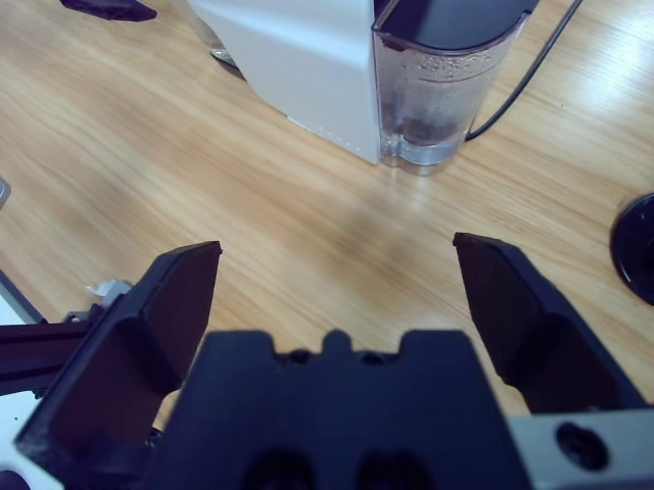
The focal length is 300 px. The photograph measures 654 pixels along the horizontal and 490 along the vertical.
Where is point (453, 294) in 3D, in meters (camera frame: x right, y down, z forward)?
(0.116, 0.035, 0.300)

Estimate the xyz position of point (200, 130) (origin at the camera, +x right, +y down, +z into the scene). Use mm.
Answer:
(-170, -163, 382)

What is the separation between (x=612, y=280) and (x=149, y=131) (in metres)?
0.547

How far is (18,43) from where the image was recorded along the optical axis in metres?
0.480

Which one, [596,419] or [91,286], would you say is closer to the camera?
[596,419]

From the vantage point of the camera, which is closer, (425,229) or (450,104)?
(450,104)

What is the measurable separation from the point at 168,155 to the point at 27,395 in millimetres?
359

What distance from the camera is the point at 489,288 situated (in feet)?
0.328

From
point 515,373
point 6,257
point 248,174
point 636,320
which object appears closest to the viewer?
point 515,373

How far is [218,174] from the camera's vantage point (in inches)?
14.48

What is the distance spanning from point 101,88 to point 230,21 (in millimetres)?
313

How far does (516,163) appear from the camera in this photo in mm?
308

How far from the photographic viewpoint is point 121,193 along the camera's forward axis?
390 mm

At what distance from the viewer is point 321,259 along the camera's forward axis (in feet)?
1.079

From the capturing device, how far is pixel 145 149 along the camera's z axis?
0.392 metres

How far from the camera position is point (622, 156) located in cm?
29.0

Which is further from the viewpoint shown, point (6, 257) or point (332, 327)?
point (6, 257)

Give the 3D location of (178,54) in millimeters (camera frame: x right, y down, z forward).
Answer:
(-213, -278, 407)

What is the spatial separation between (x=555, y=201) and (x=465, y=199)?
8.4 cm

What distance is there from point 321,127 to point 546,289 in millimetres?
293

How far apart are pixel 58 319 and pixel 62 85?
34.7 cm

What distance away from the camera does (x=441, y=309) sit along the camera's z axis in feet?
0.982

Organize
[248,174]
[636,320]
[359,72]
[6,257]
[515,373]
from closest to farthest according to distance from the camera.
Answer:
[515,373]
[359,72]
[636,320]
[248,174]
[6,257]
